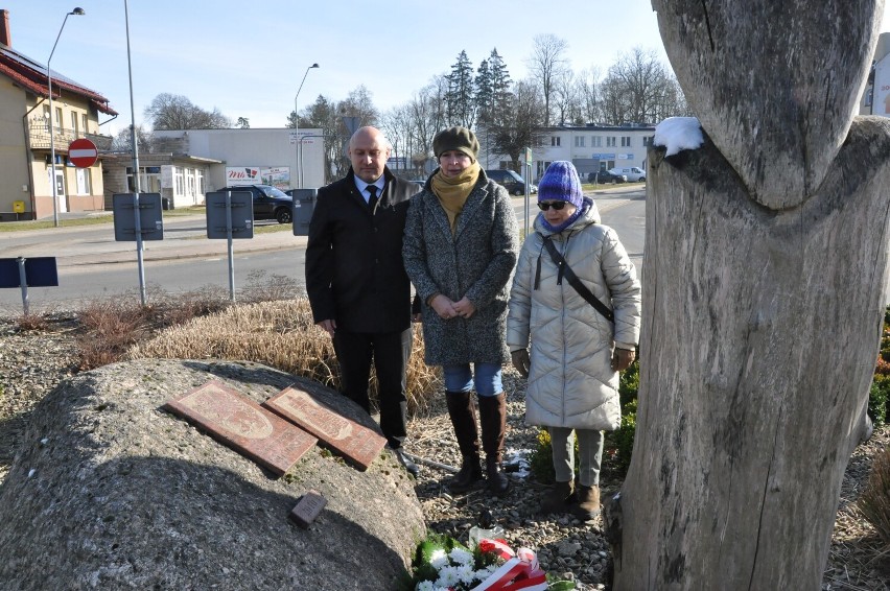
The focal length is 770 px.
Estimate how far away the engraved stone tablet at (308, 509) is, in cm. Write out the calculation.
Opposite edges: (319, 493), (296, 523)
Physical size ≈ 13.8 cm
Size in the image = √((319 - 296)² + (523 - 493)²) = 38 px
Distance from the camera = focal length × physical size / size in the image = 770 × 13.8 / 38 = 279.6 cm
